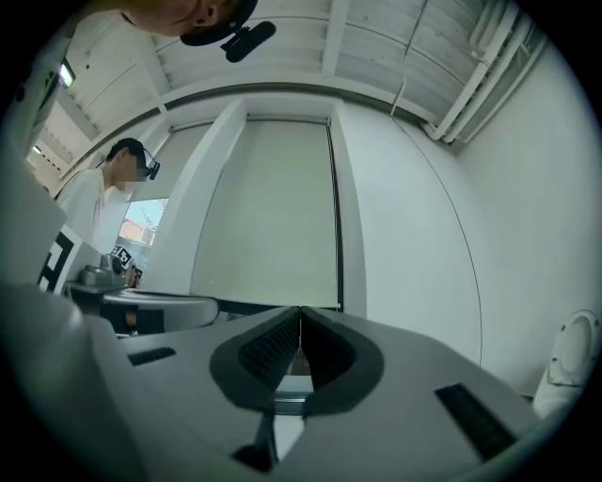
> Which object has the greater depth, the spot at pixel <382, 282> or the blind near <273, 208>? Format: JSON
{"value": "blind near <273, 208>"}
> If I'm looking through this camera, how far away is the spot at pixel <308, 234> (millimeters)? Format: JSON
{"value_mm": 696}
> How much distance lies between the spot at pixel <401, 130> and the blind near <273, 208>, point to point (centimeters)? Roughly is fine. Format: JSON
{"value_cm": 124}
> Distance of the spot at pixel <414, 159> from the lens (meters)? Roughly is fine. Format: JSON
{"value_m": 0.73}
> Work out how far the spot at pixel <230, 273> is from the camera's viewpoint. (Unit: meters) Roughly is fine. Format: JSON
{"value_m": 0.60}
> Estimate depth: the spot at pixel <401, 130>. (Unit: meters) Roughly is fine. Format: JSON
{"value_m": 0.87}
